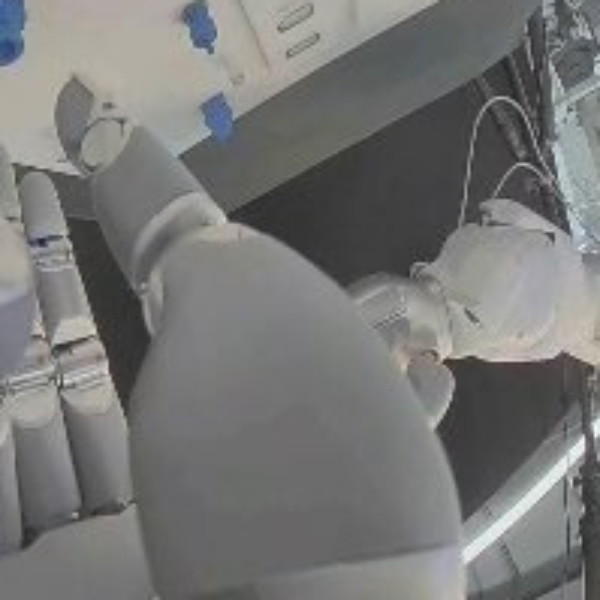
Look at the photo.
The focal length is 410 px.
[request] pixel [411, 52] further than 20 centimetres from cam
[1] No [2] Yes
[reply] [2]
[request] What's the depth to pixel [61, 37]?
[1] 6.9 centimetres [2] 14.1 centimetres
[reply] [2]
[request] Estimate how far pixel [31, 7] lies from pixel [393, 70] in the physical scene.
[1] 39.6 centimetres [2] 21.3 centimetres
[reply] [1]
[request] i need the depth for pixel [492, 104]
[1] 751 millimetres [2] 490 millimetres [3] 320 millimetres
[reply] [1]
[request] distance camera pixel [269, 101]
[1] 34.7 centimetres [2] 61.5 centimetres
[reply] [1]
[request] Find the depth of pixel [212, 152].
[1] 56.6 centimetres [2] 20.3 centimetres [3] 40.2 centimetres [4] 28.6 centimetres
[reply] [3]
